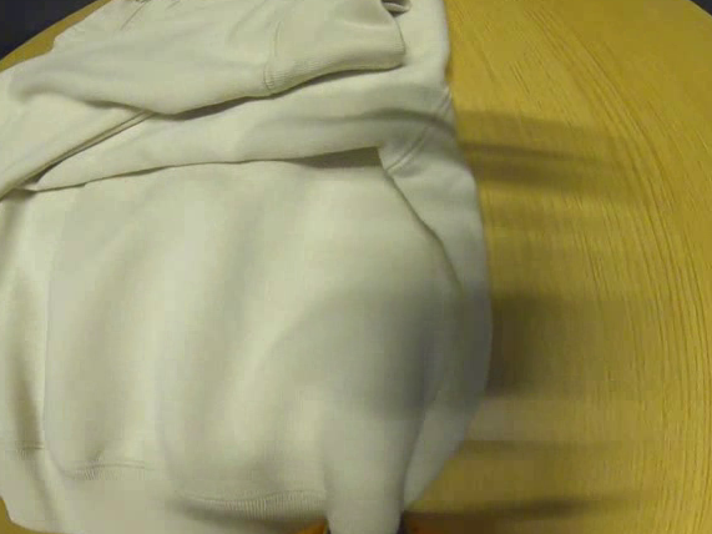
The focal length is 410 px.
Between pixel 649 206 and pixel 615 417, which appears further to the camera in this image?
pixel 649 206

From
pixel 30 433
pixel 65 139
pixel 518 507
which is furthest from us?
pixel 65 139

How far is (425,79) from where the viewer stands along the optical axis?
15.2cm

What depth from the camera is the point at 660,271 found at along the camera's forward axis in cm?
12.3

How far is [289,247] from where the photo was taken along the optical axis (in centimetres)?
13.2

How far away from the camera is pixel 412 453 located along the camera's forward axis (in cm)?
10.9

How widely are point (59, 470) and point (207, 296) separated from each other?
12.0 centimetres

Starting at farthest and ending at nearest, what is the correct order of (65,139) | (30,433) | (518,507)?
1. (65,139)
2. (30,433)
3. (518,507)

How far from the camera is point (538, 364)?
11.9 centimetres

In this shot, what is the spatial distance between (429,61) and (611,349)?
153mm

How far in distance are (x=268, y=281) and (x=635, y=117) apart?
0.189 metres

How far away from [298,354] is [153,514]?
9.7cm

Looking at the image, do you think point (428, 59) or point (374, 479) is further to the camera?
point (428, 59)

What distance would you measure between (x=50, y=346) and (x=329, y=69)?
17.5 cm

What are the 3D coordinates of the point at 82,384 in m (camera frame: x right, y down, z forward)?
(-0.109, 0.046, 0.125)

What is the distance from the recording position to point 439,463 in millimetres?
110

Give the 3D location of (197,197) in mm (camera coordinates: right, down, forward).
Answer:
(-59, -31, 140)

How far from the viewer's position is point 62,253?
0.480 ft

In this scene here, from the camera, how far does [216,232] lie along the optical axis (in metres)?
0.133

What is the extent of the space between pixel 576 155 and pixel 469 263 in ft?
0.258

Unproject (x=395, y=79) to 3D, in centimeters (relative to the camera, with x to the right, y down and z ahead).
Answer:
(1.6, -9.1, 15.2)

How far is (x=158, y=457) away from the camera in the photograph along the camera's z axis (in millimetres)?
117
